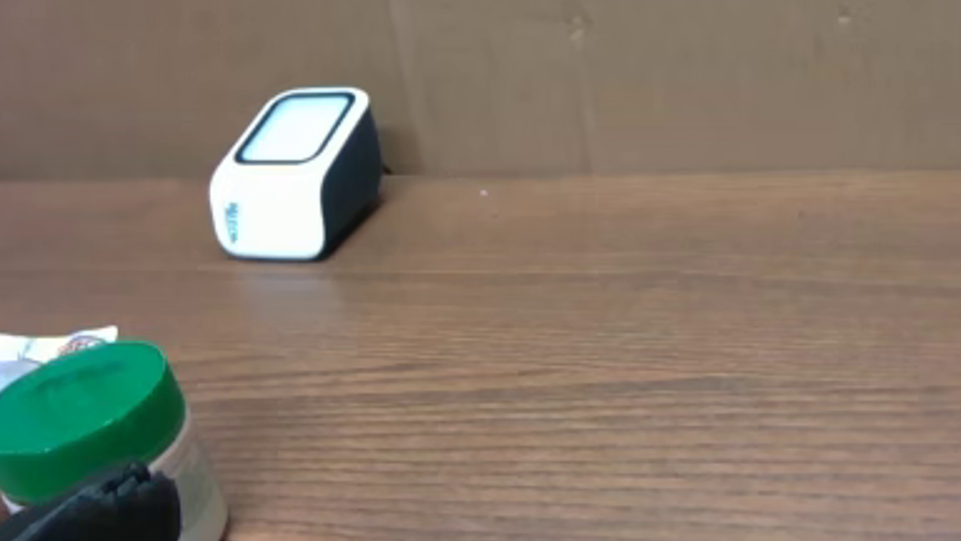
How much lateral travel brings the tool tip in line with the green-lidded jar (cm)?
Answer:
18.4 cm left
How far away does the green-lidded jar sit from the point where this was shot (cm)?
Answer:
roughly 29.4 cm
